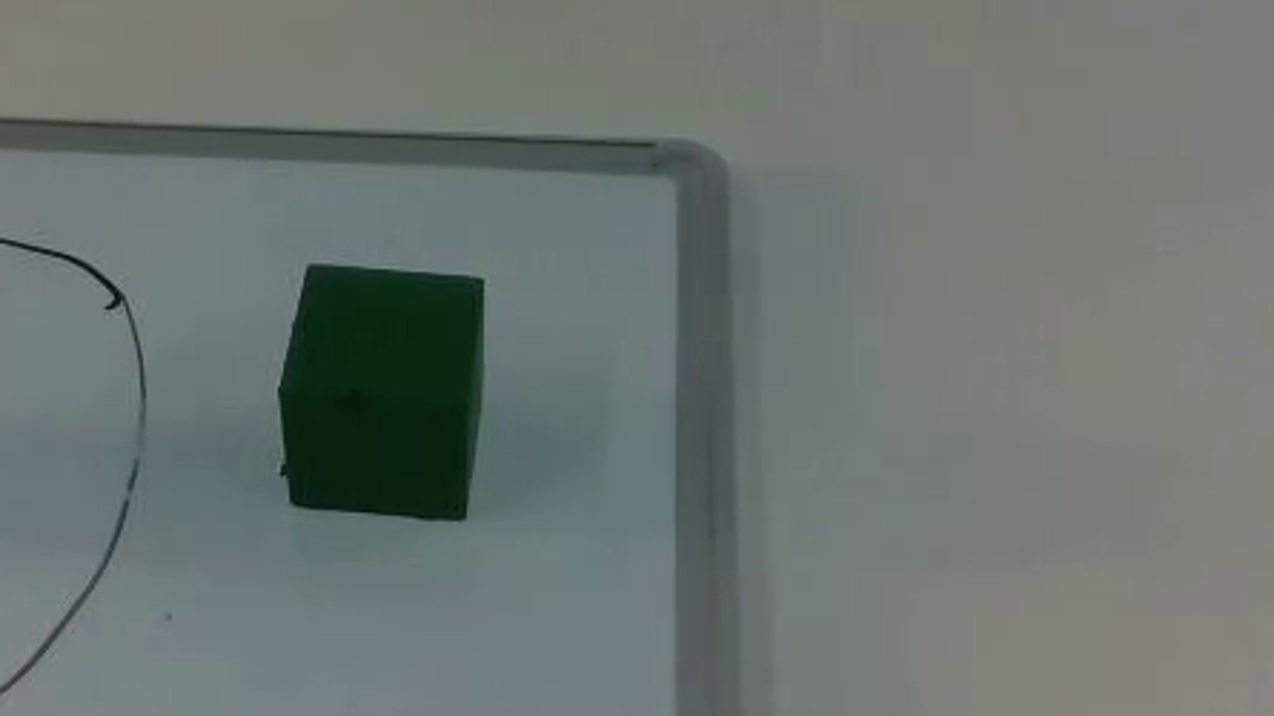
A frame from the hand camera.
Prompt: Is the green cube at column 382, row 385 small enough across to fit a 1 in opening? Return a boolean.
Response: False

Prompt: How far off is the green cube at column 382, row 385 from whoever took this picture, in inches? Reply in plain English.
Response: It's roughly 17.7 in from the lens.

